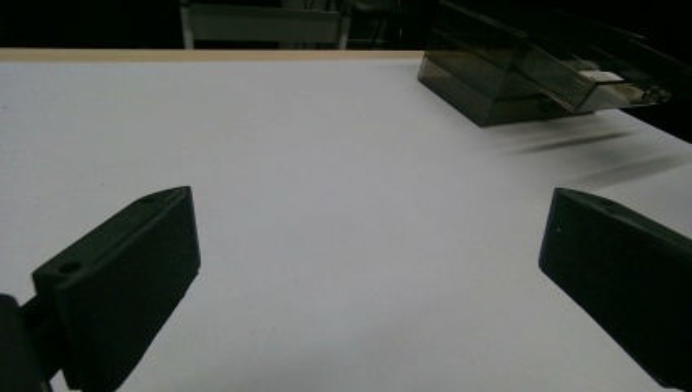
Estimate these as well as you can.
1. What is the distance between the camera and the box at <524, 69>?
36.2 centimetres.
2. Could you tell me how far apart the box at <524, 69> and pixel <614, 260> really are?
34.5 centimetres.
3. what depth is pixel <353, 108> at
39.7 centimetres.
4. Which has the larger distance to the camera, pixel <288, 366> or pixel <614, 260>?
Pixel <288, 366>.
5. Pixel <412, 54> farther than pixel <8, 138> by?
33.5 centimetres.
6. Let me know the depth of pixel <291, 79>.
42.9 centimetres.
